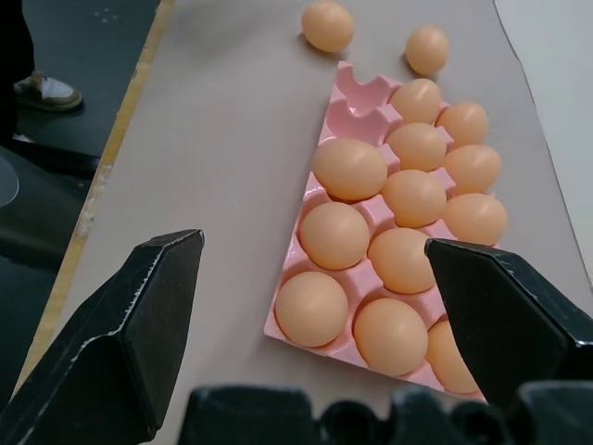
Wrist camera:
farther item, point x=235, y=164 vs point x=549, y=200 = Point x=549, y=200.
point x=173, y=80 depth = 0.281 m.
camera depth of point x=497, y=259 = 0.074 m.
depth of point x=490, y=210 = 0.242 m.
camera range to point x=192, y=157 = 0.254 m.
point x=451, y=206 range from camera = 0.249 m.
